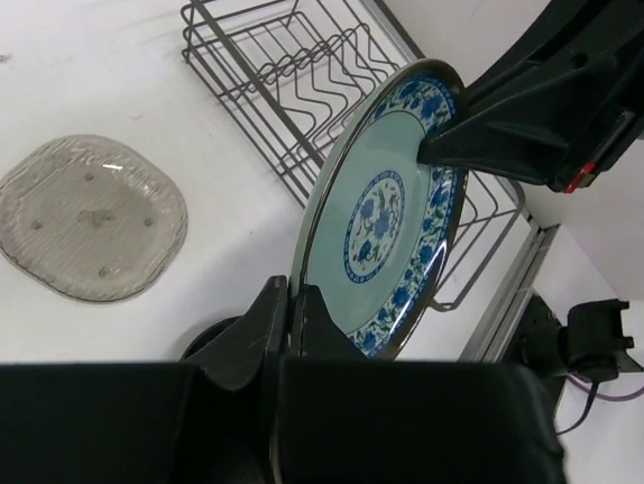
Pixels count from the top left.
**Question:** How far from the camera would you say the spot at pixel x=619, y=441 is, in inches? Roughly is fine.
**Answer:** The camera is 27 in from the spot at pixel x=619, y=441.

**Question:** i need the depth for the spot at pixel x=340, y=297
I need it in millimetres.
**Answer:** Depth: 204 mm.

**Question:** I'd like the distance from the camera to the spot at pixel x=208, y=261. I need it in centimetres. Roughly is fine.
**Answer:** Looks like 43 cm.

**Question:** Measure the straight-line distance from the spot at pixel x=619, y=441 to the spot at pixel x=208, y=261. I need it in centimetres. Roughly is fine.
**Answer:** ~68 cm

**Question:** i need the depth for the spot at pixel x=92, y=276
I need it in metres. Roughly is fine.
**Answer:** Depth: 0.37 m.

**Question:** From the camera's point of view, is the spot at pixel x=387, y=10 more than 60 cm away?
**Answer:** yes

